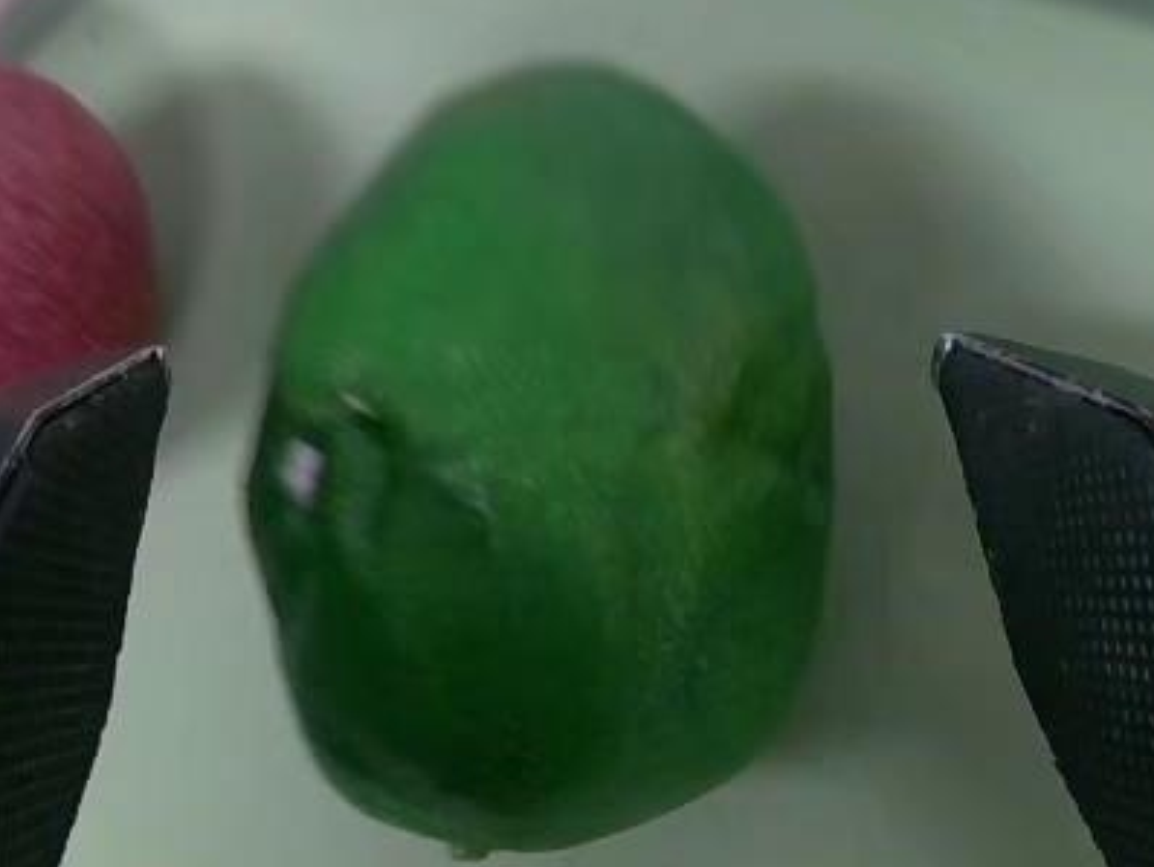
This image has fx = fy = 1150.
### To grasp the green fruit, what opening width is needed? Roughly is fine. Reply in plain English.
2 inches

